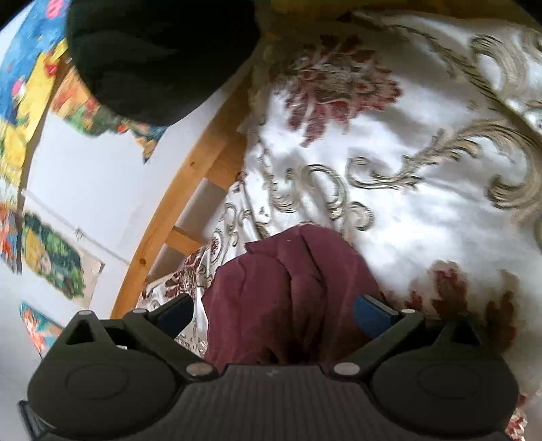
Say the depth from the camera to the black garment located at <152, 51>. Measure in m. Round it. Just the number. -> 0.18
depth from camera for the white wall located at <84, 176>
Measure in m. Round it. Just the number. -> 0.52
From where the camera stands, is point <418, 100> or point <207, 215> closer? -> point <418, 100>
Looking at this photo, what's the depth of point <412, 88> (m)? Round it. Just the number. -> 0.18
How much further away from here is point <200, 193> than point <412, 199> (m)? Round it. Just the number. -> 0.39
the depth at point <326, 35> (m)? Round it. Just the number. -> 0.25
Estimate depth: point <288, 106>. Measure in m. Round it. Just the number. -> 0.28
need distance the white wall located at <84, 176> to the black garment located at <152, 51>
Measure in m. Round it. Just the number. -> 0.51
